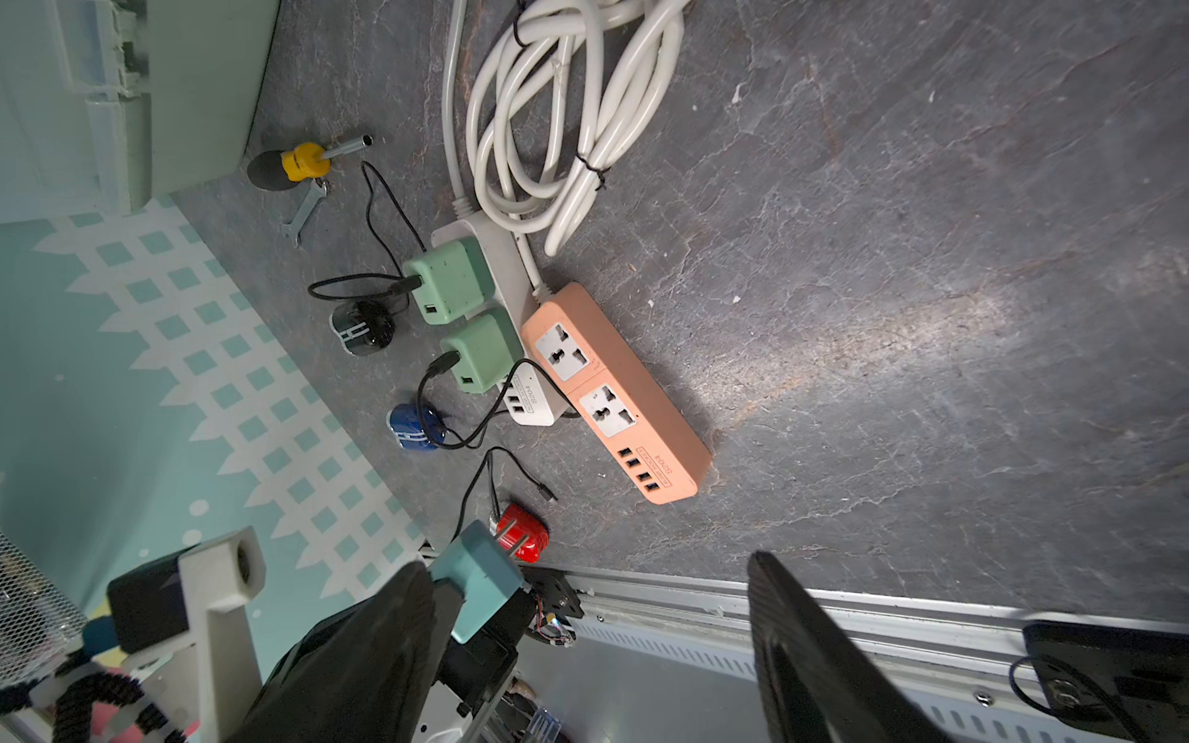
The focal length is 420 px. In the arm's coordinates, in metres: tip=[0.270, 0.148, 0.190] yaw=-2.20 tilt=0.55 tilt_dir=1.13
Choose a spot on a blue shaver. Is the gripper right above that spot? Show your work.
Blue shaver: pixel (415, 428)
Where the gripper would land: (762, 295)
Gap right in the picture ≈ -0.330 m
Gap up in the picture ≈ -0.222 m
Picture right, in the arm's axes = (cos(yaw), sin(yaw)) = (cos(-2.20), sin(-2.20)) = (-0.589, -0.808)
Picture up, in the arm's axes = (-sin(yaw), cos(yaw)) = (0.808, -0.589)
Move = gap right × picture right + gap up × picture up = -0.330 × (-0.589, -0.808) + (-0.222) × (0.808, -0.589) = (0.015, 0.397) m
New position = tip + move = (0.270, 0.148) + (0.015, 0.397) = (0.285, 0.545) m
Length of the move = √(0.015² + 0.397²) = 0.397 m
Lined up (within 0.02 m)? 0.397 ≥ 0.02, so no
